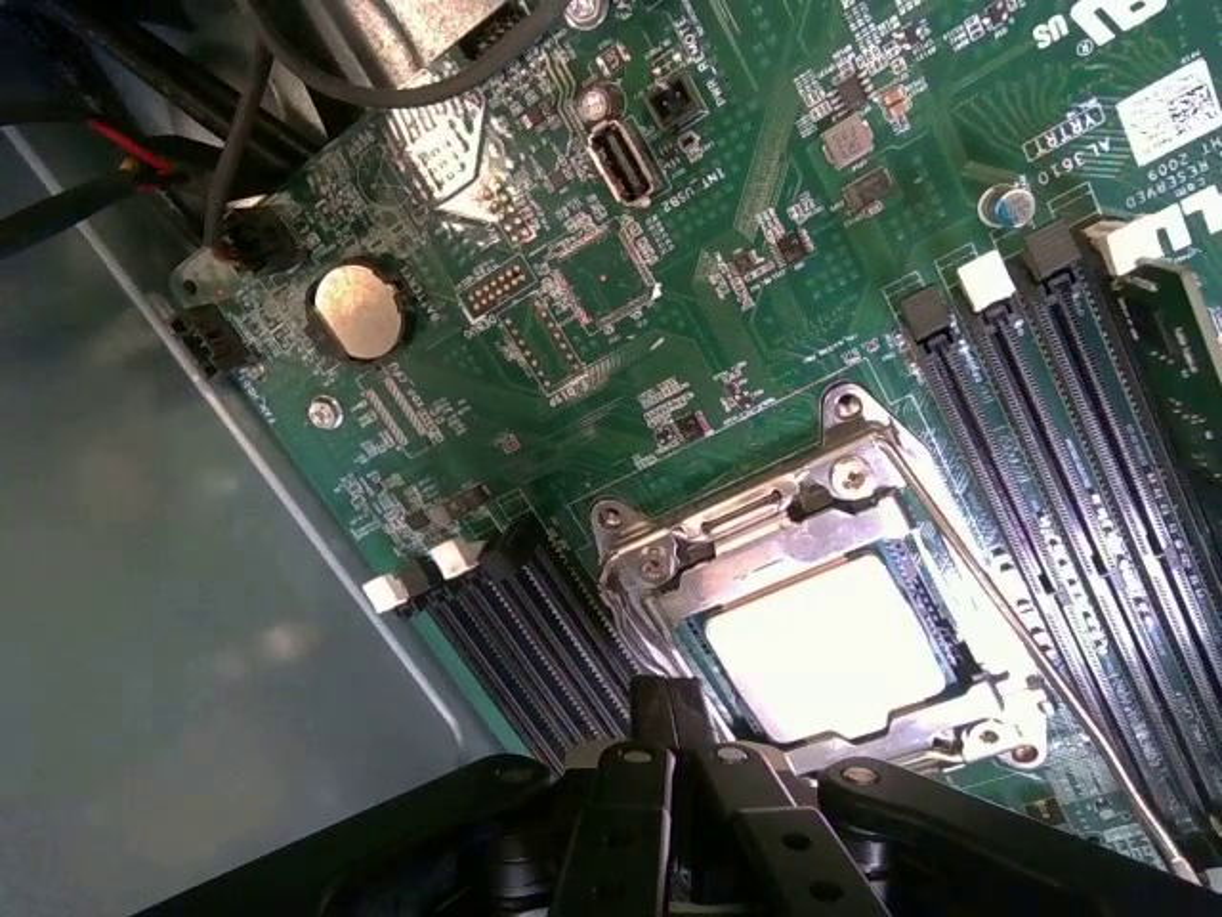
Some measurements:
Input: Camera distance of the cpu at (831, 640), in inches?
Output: ~6.4 in.
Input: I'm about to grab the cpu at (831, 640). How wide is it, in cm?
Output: ~4.2 cm.
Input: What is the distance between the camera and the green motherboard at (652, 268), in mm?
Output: ~149 mm.
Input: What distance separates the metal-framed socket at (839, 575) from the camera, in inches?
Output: ~6.2 in.
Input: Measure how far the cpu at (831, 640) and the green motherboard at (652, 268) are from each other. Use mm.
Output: ~88 mm.
